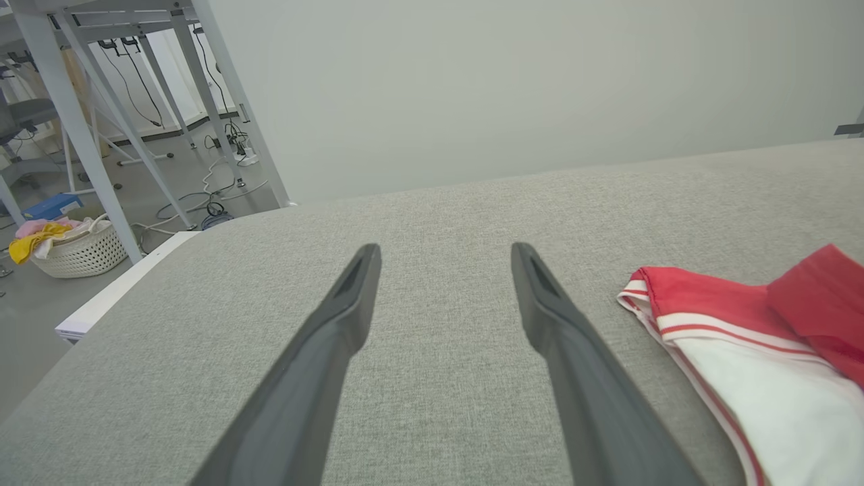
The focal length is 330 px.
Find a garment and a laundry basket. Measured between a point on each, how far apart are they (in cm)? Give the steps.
Garment: pixel (784, 403), depth ≈ 14.1 cm
Laundry basket: pixel (82, 257), depth ≈ 101.1 cm
Gap across the image ≈ 129.8 cm
Depth gap = 101.1 − 14.1 = 87.0 cm
Total distance = √(gap across the image² + depth gap²) = √(129.8² + 87.0²) = 156.3 cm
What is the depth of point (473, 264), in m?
0.28
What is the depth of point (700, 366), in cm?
16.4
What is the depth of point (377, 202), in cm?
42.1
